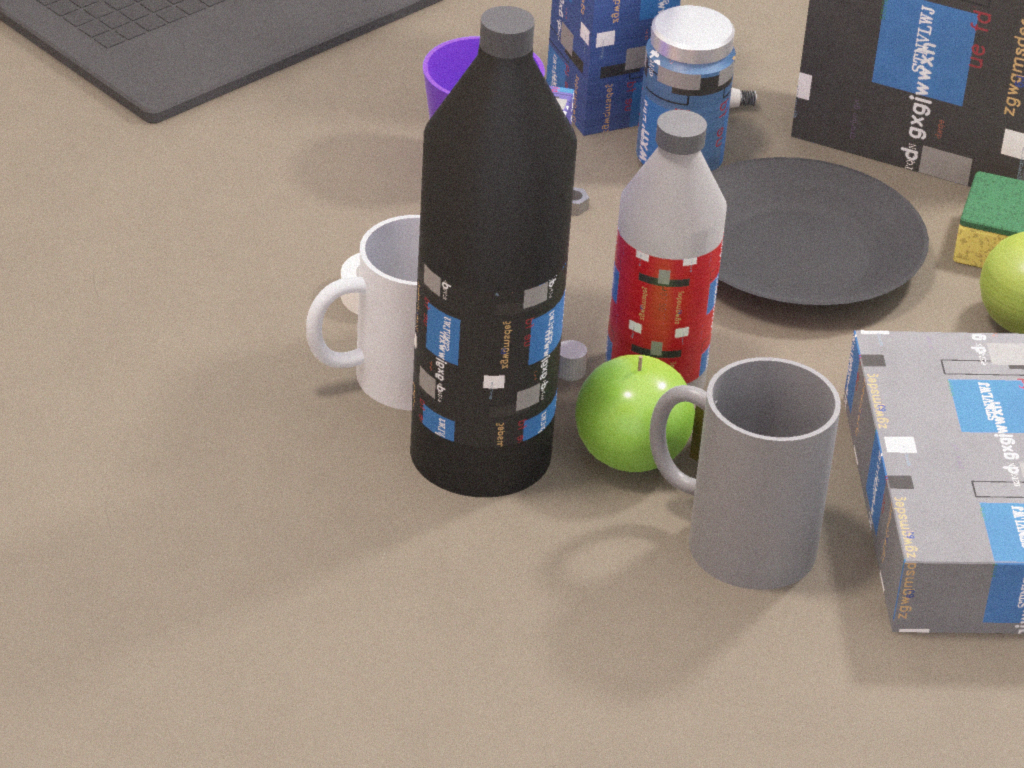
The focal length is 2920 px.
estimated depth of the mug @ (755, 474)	167 centimetres
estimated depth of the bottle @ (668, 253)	178 centimetres
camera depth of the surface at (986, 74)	201 centimetres
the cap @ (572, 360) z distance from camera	186 centimetres
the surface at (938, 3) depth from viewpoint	200 centimetres
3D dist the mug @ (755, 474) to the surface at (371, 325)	28 centimetres
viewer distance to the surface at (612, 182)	205 centimetres
